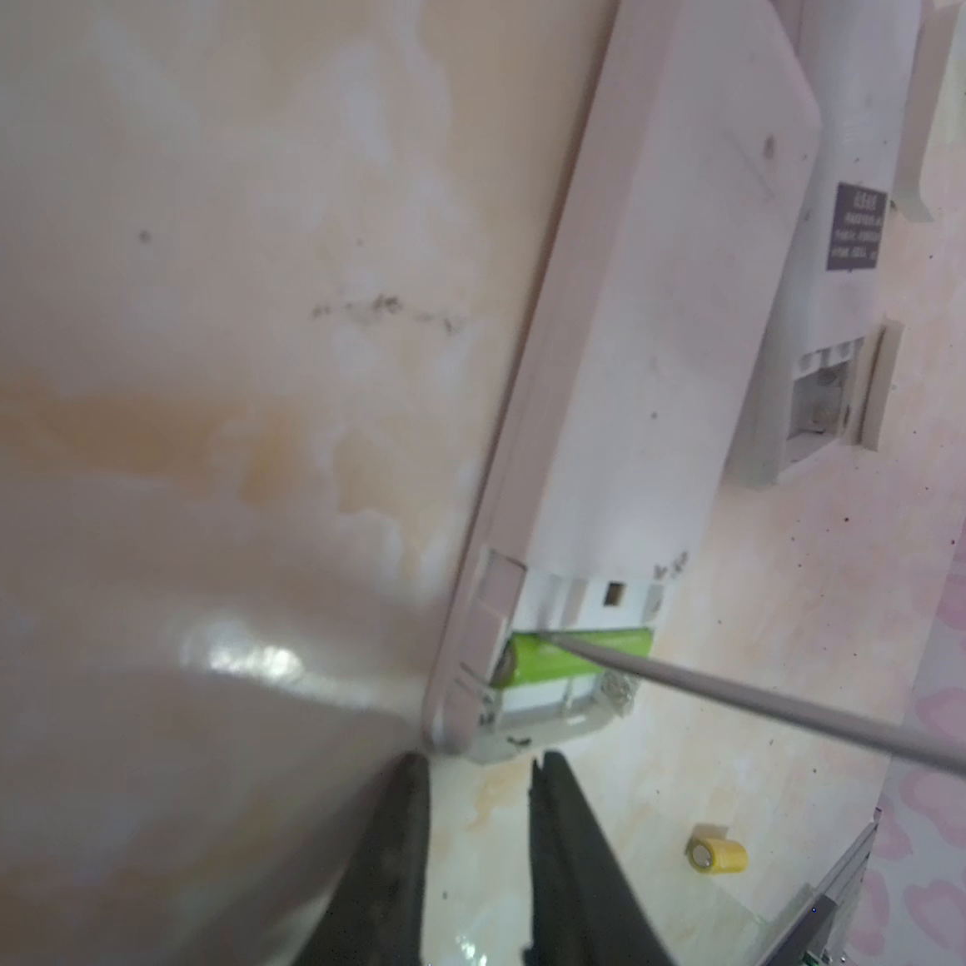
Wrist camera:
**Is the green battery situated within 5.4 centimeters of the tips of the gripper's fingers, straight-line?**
Yep.

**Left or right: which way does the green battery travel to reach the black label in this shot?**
Right.

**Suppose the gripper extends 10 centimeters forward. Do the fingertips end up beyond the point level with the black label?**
Yep.

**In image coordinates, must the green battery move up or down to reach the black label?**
Up.

